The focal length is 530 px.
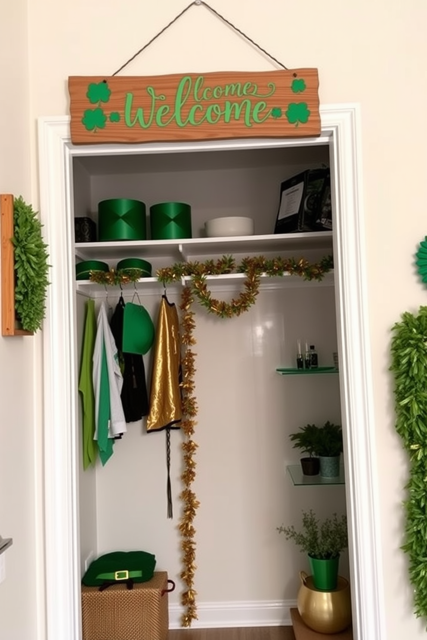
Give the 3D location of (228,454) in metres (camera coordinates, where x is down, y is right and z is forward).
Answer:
(0.75, 0.09, 2.95)

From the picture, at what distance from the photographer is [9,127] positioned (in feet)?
5.21

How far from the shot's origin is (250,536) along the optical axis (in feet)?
9.61

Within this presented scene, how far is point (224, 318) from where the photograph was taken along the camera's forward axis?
9.62 ft

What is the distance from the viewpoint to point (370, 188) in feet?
5.68

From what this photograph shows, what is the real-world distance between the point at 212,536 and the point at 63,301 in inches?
71.4

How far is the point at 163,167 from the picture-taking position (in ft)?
9.77

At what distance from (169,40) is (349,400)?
1.32 meters

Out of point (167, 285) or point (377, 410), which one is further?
point (167, 285)

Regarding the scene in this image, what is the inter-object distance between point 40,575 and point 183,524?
51.8 inches

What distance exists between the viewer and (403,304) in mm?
1717

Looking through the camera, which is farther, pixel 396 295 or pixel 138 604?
pixel 138 604

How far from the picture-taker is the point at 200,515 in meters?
2.95

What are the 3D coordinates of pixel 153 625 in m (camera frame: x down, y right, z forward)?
(1.47, -0.29, 2.54)

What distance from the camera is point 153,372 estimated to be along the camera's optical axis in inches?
109

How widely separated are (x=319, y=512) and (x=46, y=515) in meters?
1.73

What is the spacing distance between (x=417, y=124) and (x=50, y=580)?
1885mm

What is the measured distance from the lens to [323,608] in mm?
2426

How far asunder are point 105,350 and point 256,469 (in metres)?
1.07

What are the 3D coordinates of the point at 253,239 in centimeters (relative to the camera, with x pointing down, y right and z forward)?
(-39, 20, 258)

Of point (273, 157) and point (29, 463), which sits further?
point (273, 157)
